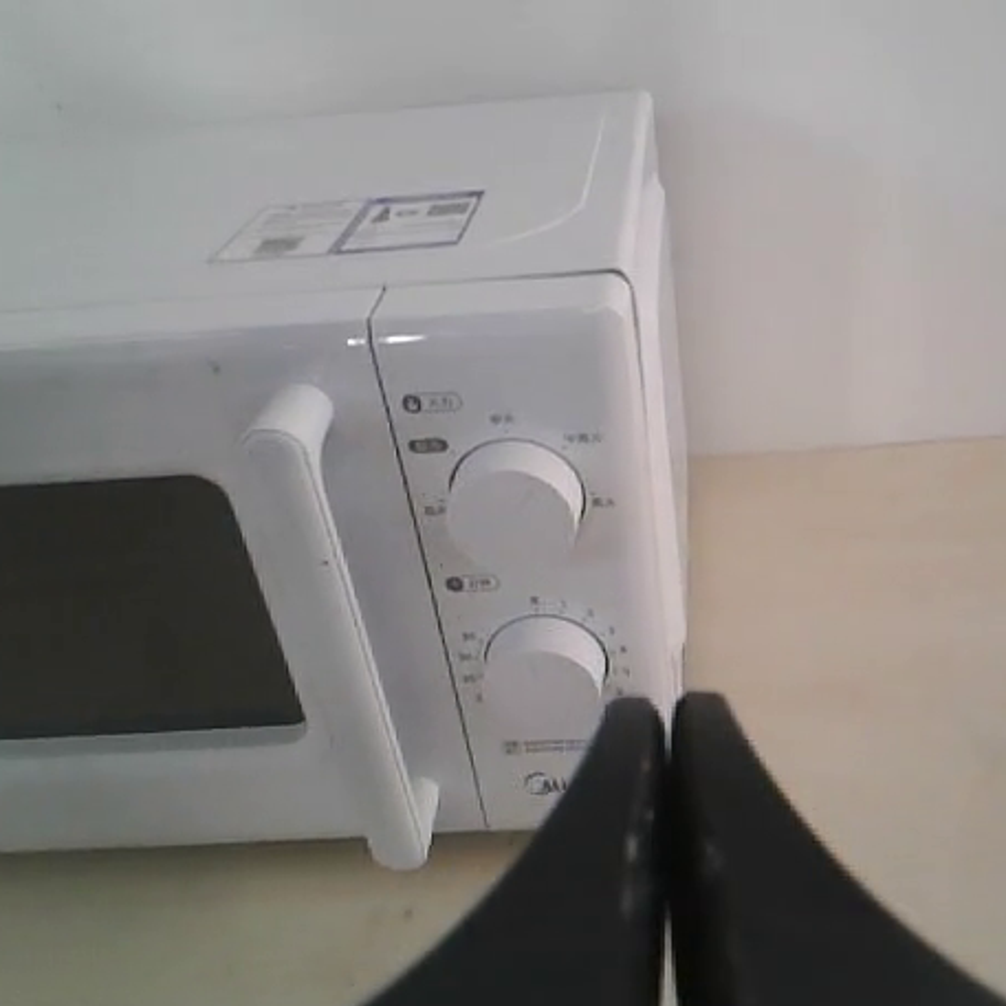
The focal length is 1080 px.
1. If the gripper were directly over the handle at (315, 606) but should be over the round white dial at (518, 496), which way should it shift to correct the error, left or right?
Right
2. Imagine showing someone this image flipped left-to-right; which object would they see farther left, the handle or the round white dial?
The round white dial
